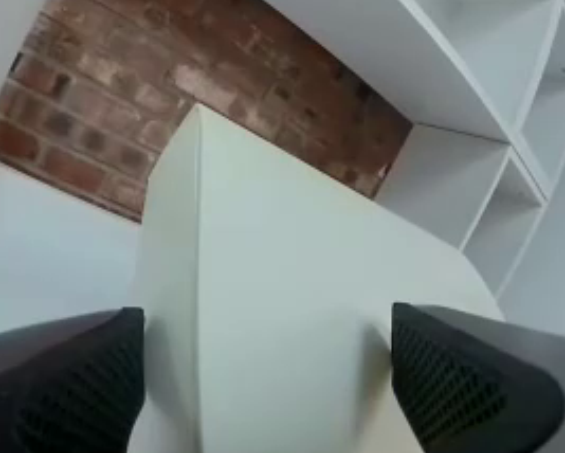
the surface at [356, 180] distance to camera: 75 centimeters.
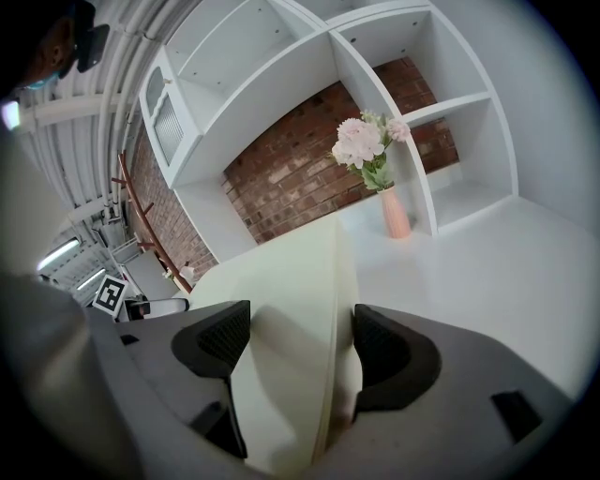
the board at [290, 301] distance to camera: 9 centimeters.
